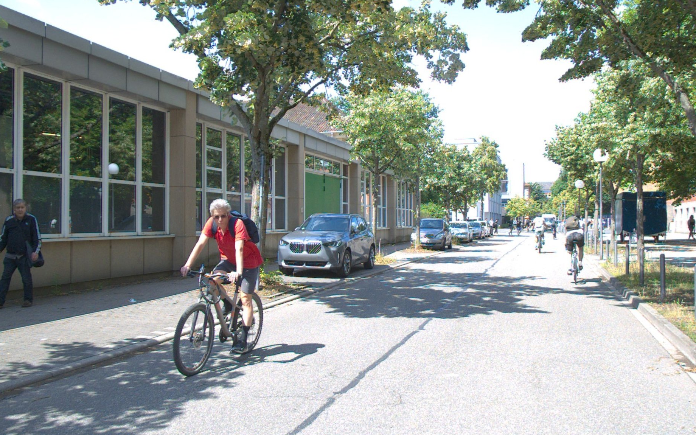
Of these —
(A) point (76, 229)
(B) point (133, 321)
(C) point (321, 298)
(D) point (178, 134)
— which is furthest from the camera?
(D) point (178, 134)

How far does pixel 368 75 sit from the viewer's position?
48.4 feet

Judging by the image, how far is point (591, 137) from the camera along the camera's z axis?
762 inches

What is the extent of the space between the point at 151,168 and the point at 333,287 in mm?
6320

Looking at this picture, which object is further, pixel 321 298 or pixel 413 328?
pixel 321 298

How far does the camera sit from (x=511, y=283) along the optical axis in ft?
48.5

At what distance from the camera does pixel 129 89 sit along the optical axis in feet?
44.4

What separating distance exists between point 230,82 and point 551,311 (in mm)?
6537

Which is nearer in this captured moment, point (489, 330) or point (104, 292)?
point (489, 330)

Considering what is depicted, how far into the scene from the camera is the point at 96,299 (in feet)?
37.3

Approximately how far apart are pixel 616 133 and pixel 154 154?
13330 mm

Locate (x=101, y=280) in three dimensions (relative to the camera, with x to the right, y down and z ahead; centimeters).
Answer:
(-534, 129, 1325)

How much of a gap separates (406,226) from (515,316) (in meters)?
33.2

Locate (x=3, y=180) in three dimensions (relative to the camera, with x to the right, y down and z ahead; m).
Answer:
(-7.18, -0.73, 12.73)

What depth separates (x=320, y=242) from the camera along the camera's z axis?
1593 centimetres

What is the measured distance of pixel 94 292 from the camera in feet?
40.7

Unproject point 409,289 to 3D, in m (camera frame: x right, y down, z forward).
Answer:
(1.38, 1.54, 13.68)

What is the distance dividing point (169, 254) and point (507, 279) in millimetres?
8681

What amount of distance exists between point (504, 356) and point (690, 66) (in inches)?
351

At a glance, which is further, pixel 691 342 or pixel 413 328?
pixel 413 328

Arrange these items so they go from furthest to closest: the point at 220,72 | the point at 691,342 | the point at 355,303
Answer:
the point at 355,303
the point at 220,72
the point at 691,342

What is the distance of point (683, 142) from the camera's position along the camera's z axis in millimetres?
18028

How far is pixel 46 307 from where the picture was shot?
33.5 ft
